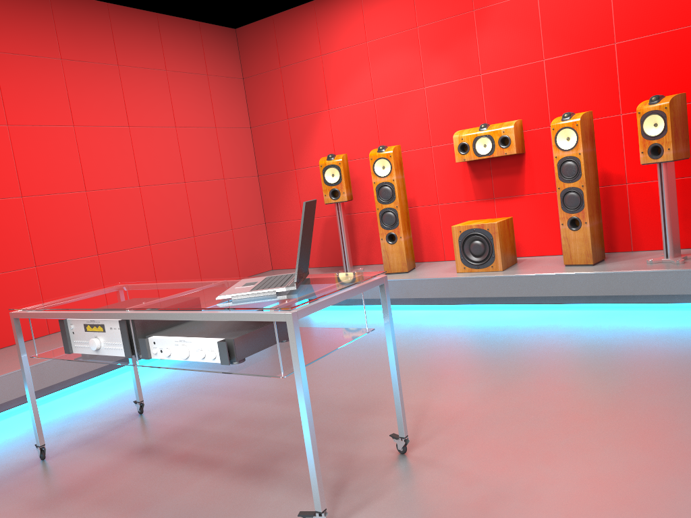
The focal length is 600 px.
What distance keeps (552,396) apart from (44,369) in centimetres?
278

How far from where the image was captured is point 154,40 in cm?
524

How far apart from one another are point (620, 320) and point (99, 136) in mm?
4007

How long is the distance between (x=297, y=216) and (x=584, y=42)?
3030 millimetres

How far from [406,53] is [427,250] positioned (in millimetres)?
1709

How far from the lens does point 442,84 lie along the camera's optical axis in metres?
4.99

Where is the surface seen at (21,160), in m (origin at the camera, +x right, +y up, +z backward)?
(-2.29, 0.70, -4.22)

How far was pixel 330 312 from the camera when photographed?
4978 mm

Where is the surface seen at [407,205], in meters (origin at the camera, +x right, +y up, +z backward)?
(0.52, 0.45, -5.01)

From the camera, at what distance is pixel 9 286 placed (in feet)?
13.5

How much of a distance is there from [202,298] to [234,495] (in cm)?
69

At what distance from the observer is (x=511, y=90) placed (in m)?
4.69

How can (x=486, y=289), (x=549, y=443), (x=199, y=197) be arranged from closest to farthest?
(x=549, y=443) → (x=486, y=289) → (x=199, y=197)

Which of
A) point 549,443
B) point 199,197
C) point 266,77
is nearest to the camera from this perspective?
point 549,443

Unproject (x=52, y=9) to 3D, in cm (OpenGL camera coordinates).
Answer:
(-219, 187, -447)

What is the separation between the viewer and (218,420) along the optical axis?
2.83 metres

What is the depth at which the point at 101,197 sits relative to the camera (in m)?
4.73

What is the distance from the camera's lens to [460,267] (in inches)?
178

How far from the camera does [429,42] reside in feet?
16.4

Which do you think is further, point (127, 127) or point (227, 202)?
point (227, 202)

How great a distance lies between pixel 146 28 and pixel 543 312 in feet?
13.2

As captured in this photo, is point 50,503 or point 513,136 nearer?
point 50,503

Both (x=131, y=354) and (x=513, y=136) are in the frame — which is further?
(x=513, y=136)
